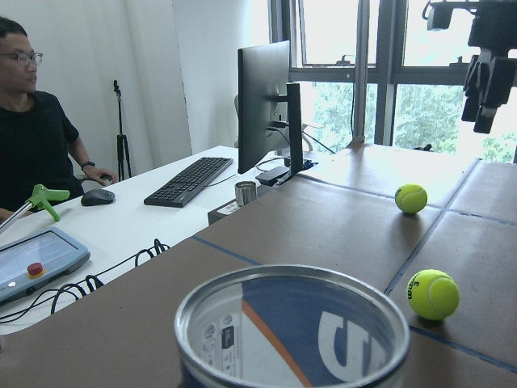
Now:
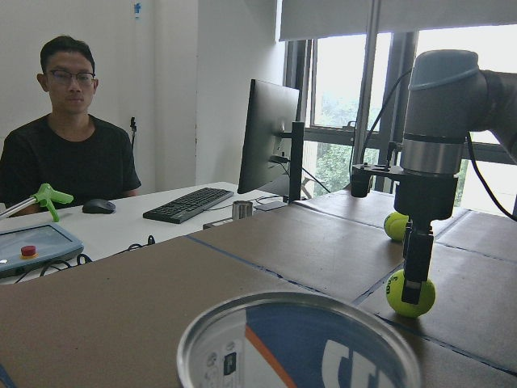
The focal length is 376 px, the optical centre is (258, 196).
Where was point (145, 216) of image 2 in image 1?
[146, 202]
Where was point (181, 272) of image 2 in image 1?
[194, 289]
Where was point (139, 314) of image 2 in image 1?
[159, 352]
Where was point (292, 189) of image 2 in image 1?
[294, 157]
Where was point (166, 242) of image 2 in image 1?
[174, 249]
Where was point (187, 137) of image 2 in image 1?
[176, 97]
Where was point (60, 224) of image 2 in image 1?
[62, 225]
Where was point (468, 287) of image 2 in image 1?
[488, 269]
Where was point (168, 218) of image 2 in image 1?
[170, 203]
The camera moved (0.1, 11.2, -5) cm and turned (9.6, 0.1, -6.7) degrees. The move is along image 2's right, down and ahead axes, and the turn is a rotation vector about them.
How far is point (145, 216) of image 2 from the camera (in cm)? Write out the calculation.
Same point in image 1: (146, 202)
Lens distortion: small
Corrected for the turn = (146, 202) rotated by (-9.6, -0.1, 6.7) degrees = (140, 252)
Parallax in y = 252 - 216 = 36 px
Pixels from centre = 252 - 196 = 56 px
Depth = (focal length · move down - pixels from centre · move ahead) / parallax = (376 · 11.2 - 56 · (-5)) / 36 = (4211.2 - (-280)) / 36 = 4491.2 / 36 = 124.8 cm
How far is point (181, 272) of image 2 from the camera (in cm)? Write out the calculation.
Same point in image 1: (194, 289)
Lens distortion: small
Corrected for the turn = (194, 289) rotated by (-9.6, -0.1, 6.7) degrees = (175, 350)
Parallax in y = 350 - 272 = 78 px
Pixels from centre = 350 - 196 = 154 px
Depth = (focal length · move down - pixels from centre · move ahead) / parallax = (376 · 11.2 - 154 · (-5)) / 78 = (4211.2 - (-770)) / 78 = 4981.2 / 78 = 63.9 cm
